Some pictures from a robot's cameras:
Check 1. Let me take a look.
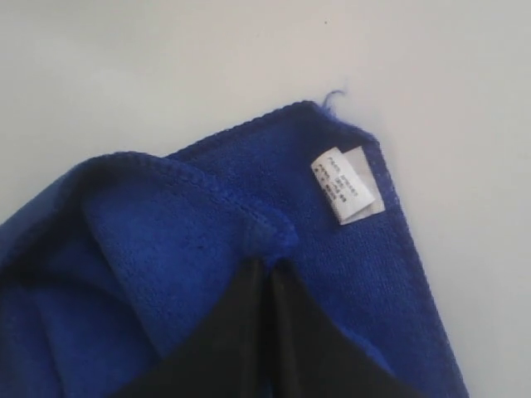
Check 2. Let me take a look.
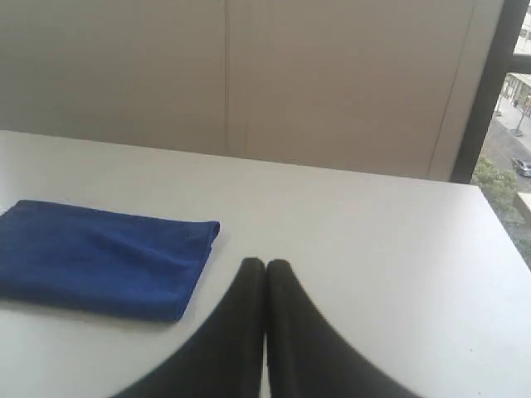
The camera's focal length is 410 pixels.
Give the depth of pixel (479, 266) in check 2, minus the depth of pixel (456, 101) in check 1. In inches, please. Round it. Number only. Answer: 15
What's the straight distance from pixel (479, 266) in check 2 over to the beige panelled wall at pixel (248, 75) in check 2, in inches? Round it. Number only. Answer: 27
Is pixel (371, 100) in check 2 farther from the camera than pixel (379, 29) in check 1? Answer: yep
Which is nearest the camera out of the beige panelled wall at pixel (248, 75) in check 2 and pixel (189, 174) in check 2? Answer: pixel (189, 174) in check 2
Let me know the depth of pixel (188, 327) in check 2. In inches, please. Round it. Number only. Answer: 16
